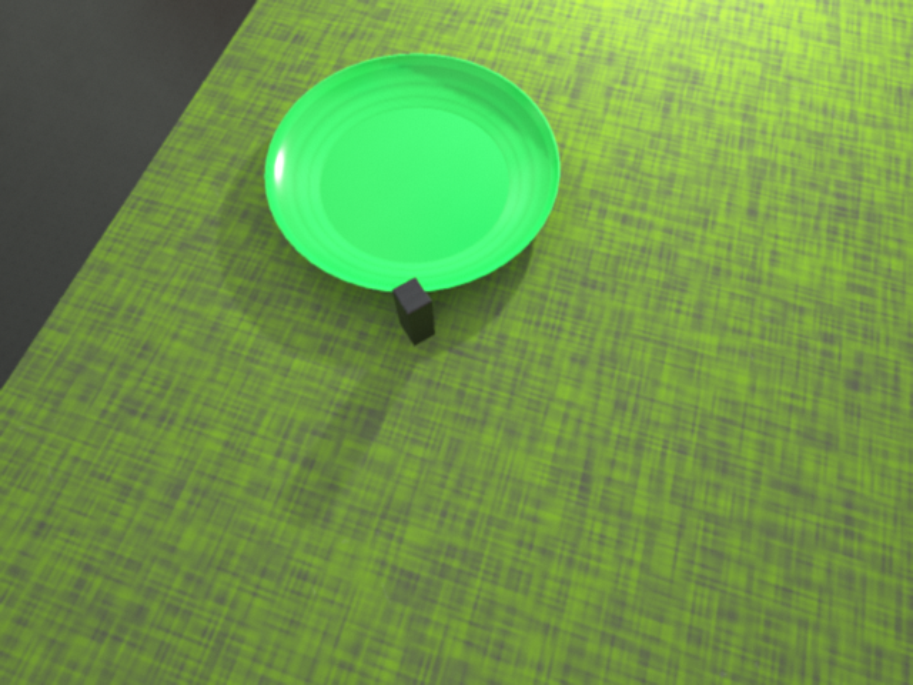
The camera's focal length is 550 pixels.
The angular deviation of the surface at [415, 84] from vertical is 61°.
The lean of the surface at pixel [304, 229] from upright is 59°.
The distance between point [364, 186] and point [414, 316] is 167 mm.
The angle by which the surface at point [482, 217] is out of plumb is 90°.
